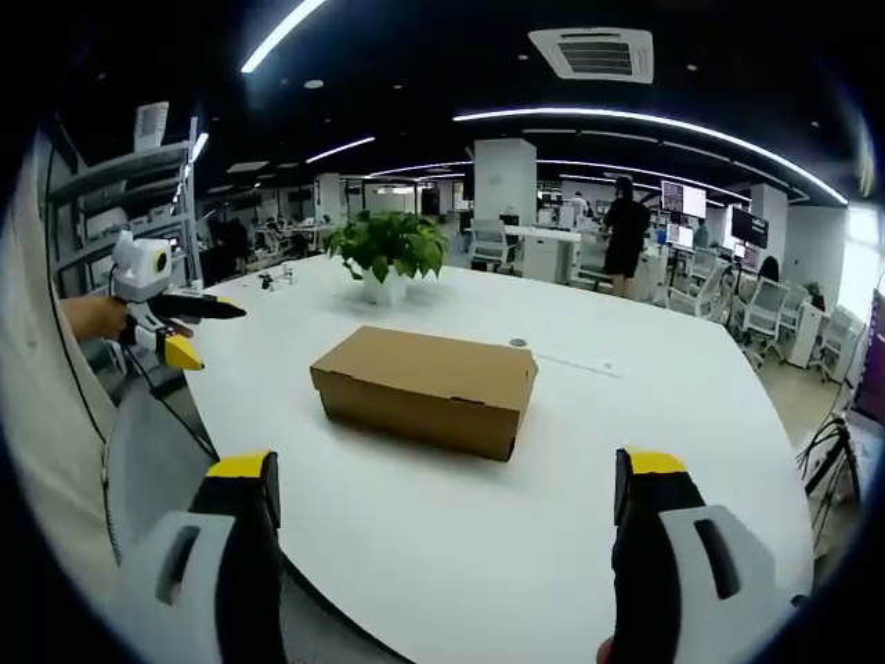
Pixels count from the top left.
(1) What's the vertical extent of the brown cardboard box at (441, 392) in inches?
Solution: 3.6
